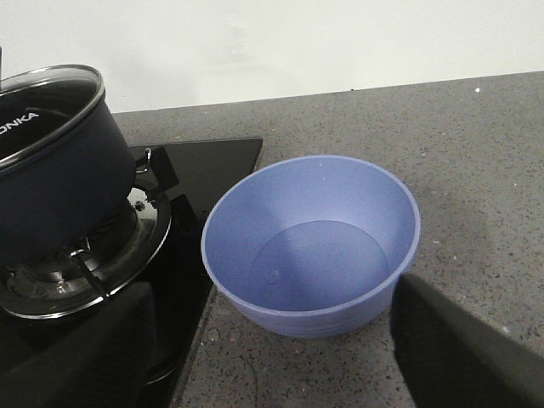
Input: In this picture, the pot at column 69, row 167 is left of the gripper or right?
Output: Left.
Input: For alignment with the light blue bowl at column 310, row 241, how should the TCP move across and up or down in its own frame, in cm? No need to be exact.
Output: Right by 3 centimeters, then down by 9 centimeters.
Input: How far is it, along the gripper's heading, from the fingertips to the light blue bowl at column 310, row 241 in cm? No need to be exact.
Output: 21 centimeters.
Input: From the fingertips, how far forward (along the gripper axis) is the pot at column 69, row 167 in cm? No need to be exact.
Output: 19 centimeters.
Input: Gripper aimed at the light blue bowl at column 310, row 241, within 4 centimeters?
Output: No.
